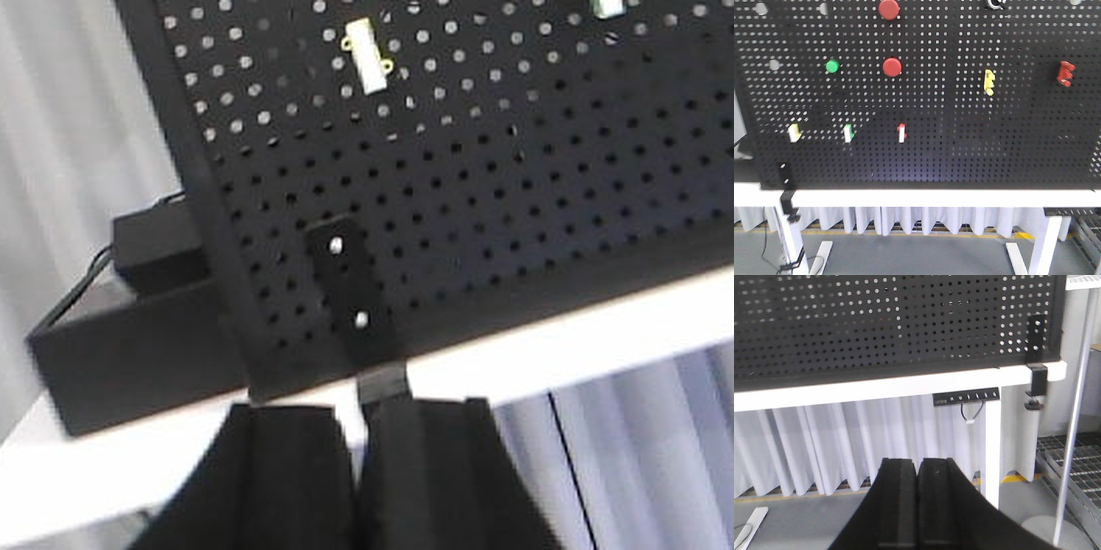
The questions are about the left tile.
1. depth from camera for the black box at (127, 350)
61.9 cm.
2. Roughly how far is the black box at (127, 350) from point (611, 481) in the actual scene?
85.5 cm.
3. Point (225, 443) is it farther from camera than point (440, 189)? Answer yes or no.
No.
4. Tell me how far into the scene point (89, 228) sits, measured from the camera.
116.4 cm.
